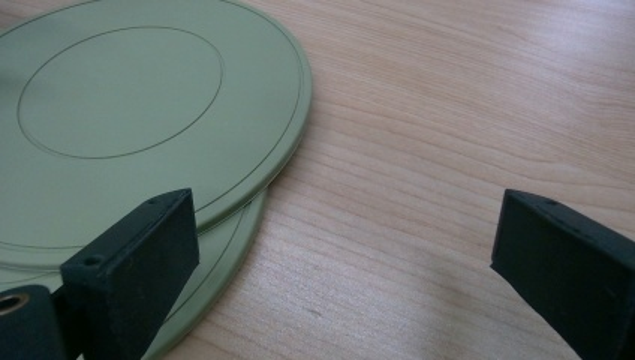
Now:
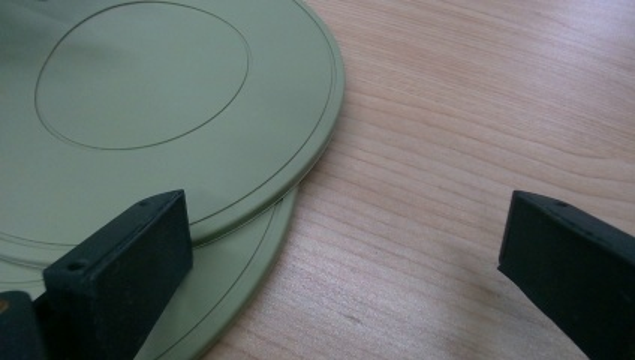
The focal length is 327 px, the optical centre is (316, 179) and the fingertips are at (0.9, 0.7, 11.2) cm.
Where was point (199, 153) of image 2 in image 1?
[173, 160]
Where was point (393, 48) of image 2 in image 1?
[362, 60]
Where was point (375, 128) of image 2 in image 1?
[341, 135]
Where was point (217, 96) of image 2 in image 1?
[192, 106]
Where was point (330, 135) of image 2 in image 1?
[298, 139]
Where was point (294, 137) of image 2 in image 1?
[262, 144]
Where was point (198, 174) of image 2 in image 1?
[175, 179]
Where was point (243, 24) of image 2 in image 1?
[218, 38]
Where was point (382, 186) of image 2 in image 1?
[347, 190]
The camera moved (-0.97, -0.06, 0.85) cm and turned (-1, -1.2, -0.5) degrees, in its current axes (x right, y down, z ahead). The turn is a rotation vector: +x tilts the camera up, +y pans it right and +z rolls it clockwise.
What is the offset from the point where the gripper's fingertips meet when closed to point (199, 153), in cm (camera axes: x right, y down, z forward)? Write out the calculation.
In image 1: (173, 160)
Lens distortion: small
With the camera's turn undone = (173, 160) rotated by (1, 1.2, 0.5) degrees = (181, 153)
Shift in x = 181 - 199 = -18 px
Pixels from centre = 181 - 316 = -135 px
Depth = (focal length * move right - pixels from centre * move ahead) / shift = (327 * (-0.97) - (-135) * 0.85) / (-18) = (-317.19 - (-114.75)) / (-18) = -202.44 / (-18) = 11.2 cm
Right of the camera = (x - centre x) * depth / focal length = (199 - 316) * 11.2 / 327 = -4.0 cm
Down from the camera = (y - centre y) * depth / focal length = (153 - 179) * 11.2 / 327 = -0.9 cm
From the fingertips = (right, down, depth) - fingertips = (-4.0, -0.9, 11.2) - (0.9, 0.7, 11.2) = (-4.9, -1.6, 0.0) cm
Between the fingers? maybe
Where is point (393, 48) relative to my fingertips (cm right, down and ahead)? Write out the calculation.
In image 1: (362, 60)
Lens distortion: small
With the camera's turn undone = (362, 60) rotated by (1, 1.2, 0.5) degrees = (370, 54)
Shift in x = 370 - 393 = -23 px
Pixels from centre = 370 - 316 = 54 px
Depth = (focal length * move right - pixels from centre * move ahead) / shift = (327 * (-0.97) - 54 * 0.85) / (-23) = (-317.19 - 45.9) / (-23) = -363.09 / (-23) = 15.8 cm
Right of the camera = (x - centre x) * depth / focal length = (393 - 316) * 15.8 / 327 = 3.7 cm
Down from the camera = (y - centre y) * depth / focal length = (48 - 179) * 15.8 / 327 = -6.3 cm
From the fingertips = (right, down, depth) - fingertips = (3.7, -6.3, 15.8) - (0.9, 0.7, 11.2) = (2.8, -7.0, 4.6) cm
Between the fingers? no
